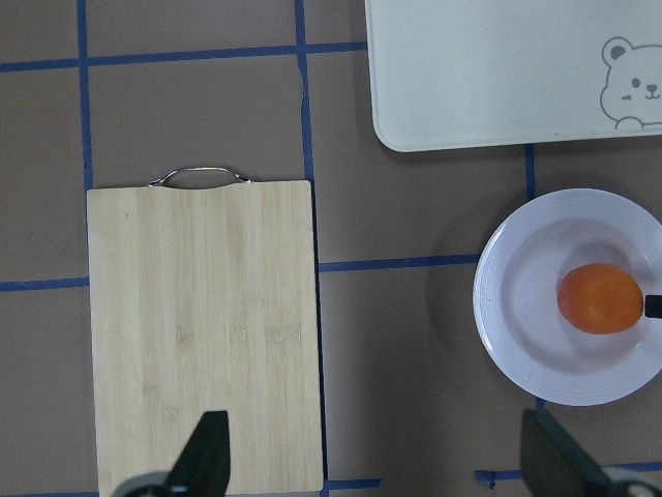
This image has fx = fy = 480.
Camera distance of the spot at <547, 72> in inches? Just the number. 20.5
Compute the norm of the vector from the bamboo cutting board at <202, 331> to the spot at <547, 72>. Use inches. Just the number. 18.4
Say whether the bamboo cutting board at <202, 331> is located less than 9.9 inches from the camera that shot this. no
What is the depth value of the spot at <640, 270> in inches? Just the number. 19.8
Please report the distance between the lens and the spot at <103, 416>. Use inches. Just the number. 20.5
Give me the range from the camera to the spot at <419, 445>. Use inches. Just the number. 20.7
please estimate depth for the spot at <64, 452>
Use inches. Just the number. 20.7
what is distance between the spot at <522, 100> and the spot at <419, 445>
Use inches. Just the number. 15.4
